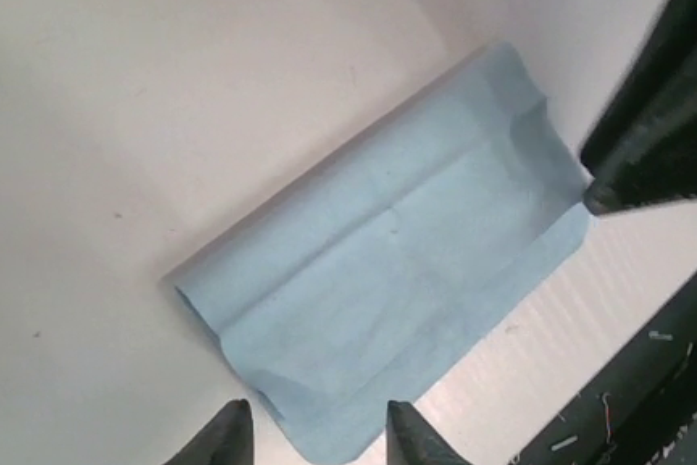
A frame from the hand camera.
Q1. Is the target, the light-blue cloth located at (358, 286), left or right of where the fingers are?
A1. Going by the photo, right.

